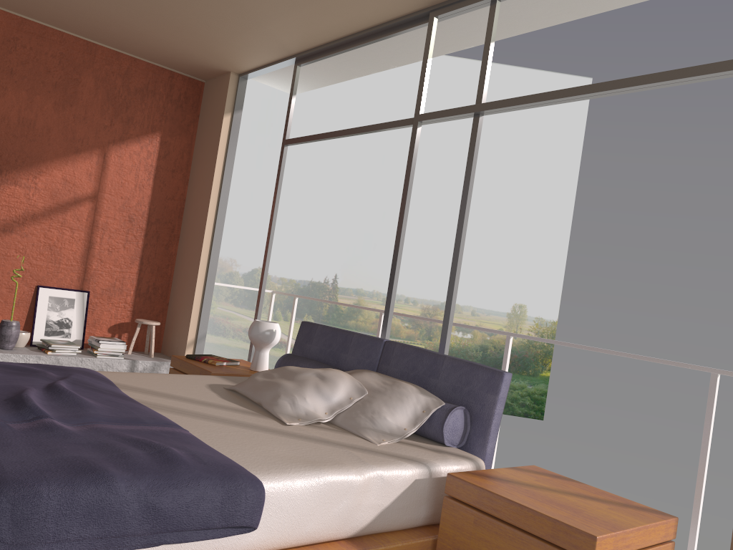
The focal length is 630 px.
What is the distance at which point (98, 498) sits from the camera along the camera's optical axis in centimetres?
166

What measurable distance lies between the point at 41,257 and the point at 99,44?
2.07 metres

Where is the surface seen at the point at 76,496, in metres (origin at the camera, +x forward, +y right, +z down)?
(1.63, -0.75, 0.57)

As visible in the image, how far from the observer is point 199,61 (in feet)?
20.0

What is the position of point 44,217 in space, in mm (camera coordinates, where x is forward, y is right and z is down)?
(5807, -2950, -527)

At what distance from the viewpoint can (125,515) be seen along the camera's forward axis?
1.70 metres

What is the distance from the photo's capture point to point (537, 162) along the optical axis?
23.3 m

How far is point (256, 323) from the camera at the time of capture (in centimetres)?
428

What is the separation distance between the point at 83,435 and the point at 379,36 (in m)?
3.65

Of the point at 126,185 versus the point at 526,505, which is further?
the point at 126,185

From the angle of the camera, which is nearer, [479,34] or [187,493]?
[187,493]

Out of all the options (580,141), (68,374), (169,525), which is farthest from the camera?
(580,141)

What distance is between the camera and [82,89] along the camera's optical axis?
19.5 feet

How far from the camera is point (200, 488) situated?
1849 millimetres

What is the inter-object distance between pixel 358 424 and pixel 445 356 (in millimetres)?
613

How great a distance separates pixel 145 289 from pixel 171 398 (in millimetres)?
3739

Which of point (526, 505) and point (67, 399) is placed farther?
point (67, 399)

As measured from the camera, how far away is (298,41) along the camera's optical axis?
5.21 meters

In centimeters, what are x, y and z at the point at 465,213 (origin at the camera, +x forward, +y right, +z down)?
(382, 60, -37)

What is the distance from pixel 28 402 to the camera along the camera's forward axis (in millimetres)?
2218

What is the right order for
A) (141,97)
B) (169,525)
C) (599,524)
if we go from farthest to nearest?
(141,97), (599,524), (169,525)

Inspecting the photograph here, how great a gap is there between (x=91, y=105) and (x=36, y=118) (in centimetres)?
51

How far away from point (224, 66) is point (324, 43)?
4.68 feet
